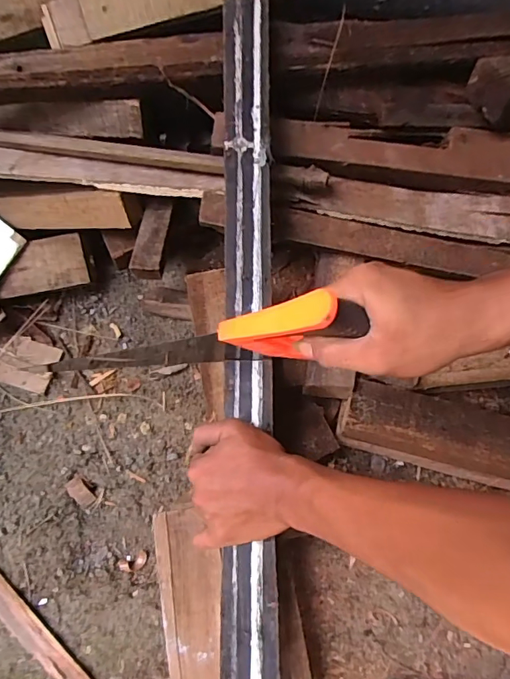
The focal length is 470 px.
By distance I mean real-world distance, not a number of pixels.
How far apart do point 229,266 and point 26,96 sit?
0.999 ft

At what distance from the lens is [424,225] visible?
1.951 feet

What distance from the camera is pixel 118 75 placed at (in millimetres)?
544

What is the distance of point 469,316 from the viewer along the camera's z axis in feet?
0.966

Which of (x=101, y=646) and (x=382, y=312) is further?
(x=101, y=646)

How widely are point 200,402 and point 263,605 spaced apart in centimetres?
26.1

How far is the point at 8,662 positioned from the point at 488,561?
51.5 centimetres

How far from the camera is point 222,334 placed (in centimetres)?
34.9

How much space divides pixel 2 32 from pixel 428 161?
1.655 ft

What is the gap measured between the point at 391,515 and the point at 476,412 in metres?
0.292

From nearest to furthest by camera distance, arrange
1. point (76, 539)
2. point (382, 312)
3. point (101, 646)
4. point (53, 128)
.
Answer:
point (382, 312) < point (101, 646) < point (76, 539) < point (53, 128)

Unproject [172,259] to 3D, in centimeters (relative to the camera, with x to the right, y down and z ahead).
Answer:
(-11.2, -10.5, 65.4)

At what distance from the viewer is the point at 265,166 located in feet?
1.613

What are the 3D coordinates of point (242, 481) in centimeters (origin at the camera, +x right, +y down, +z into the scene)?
(-1.0, 11.8, 37.8)

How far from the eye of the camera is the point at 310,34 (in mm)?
573

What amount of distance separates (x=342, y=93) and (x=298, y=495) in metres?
0.487

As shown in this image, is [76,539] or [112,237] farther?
[112,237]

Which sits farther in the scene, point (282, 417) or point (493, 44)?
point (493, 44)

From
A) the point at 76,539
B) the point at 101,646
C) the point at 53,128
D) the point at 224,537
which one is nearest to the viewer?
the point at 224,537

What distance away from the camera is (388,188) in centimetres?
60.3

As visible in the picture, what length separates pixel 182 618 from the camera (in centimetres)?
42.4

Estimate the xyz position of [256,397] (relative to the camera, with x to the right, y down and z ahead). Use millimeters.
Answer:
(1, 55, 435)

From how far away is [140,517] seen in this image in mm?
536
